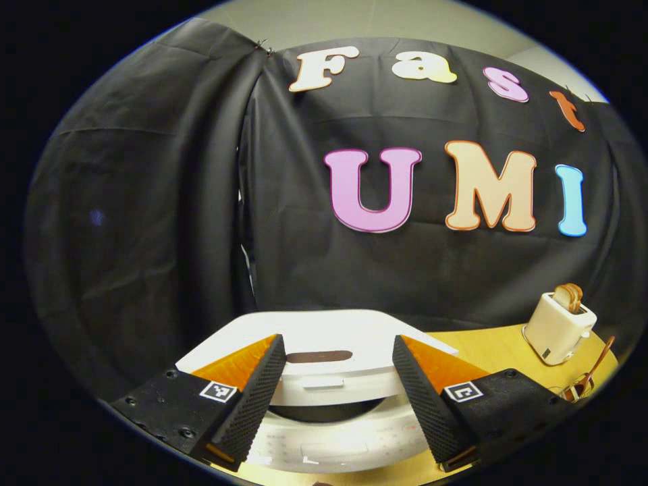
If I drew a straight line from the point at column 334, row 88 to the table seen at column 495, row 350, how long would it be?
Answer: 104 centimetres
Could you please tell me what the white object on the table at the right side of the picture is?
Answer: It is a toaster with slices of bread in it.
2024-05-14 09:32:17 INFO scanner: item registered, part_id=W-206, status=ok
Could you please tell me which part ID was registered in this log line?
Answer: W-206
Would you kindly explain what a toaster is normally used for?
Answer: A toaster is normally used for browning slices of bread with heat.
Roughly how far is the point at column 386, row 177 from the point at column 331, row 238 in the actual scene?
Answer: 28 centimetres
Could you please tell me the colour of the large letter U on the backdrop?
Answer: The letter U is light purple.
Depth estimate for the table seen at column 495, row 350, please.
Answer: 35 centimetres
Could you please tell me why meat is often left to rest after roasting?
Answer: Resting lets the juices redistribute, so the meat stays moist when it is sliced.
